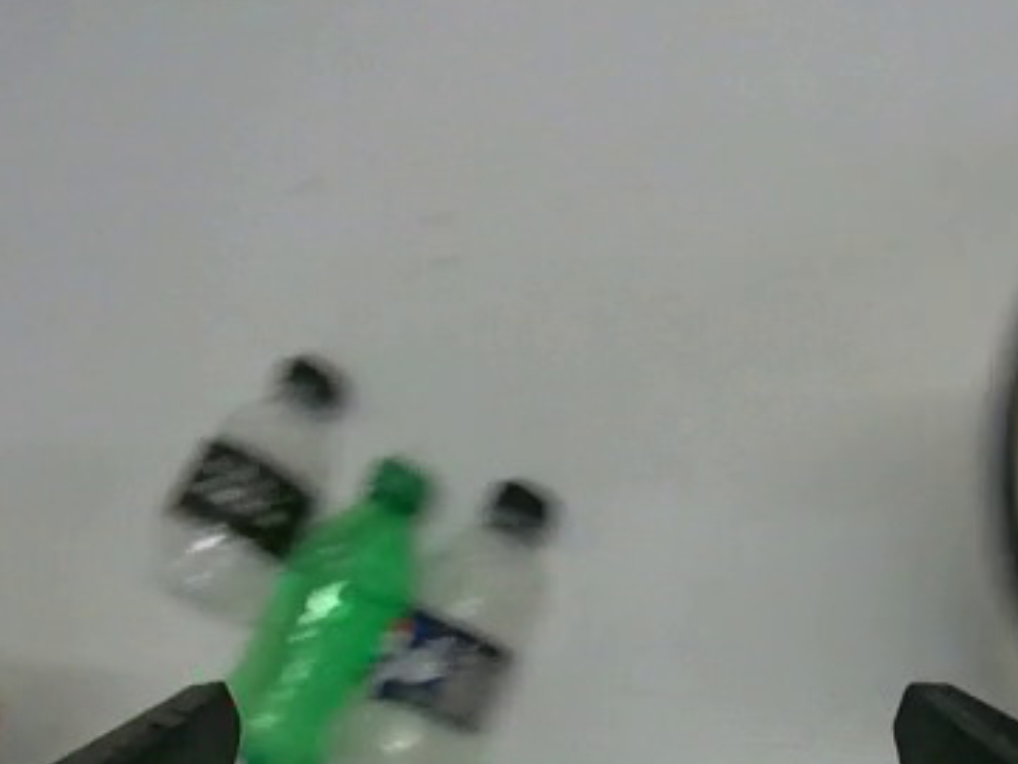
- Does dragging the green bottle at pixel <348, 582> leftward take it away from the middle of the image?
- yes
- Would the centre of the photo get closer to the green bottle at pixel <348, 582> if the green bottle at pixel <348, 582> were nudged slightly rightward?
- yes
